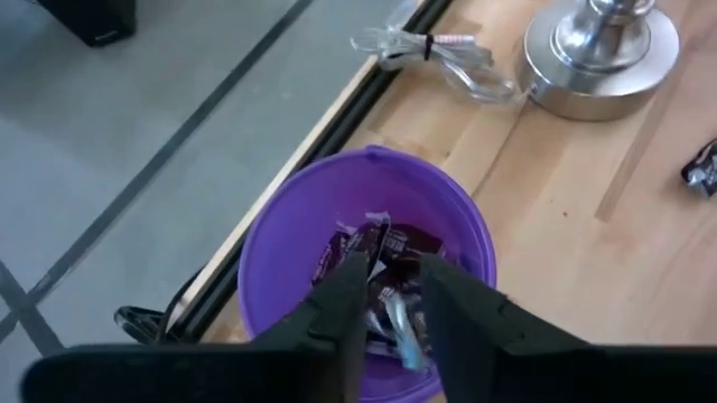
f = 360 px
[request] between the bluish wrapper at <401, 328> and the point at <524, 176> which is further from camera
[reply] point at <524, 176>
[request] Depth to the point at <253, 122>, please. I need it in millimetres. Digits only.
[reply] 1483
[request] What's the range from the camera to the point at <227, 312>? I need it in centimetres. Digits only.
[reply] 32.6
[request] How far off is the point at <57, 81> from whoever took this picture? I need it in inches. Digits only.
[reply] 71.7
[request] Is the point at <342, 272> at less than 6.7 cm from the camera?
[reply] No
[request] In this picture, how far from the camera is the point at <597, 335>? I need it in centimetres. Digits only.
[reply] 26.8
